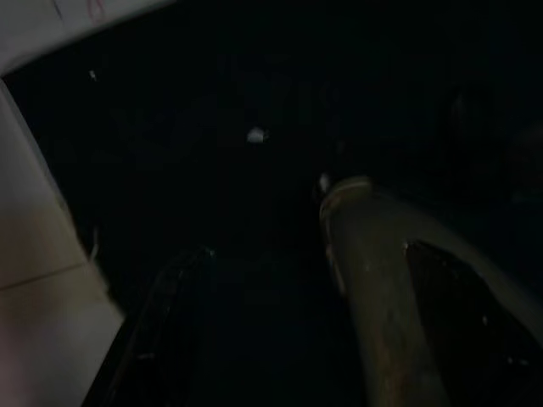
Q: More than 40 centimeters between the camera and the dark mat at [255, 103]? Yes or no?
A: Yes
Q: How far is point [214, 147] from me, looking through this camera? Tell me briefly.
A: The camera is 53.9 centimeters from point [214, 147].
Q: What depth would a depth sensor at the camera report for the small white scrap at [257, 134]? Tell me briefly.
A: 53.9 centimeters, roughly.
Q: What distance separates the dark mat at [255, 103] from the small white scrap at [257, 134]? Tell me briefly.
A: Straight line: 4.9 centimeters.
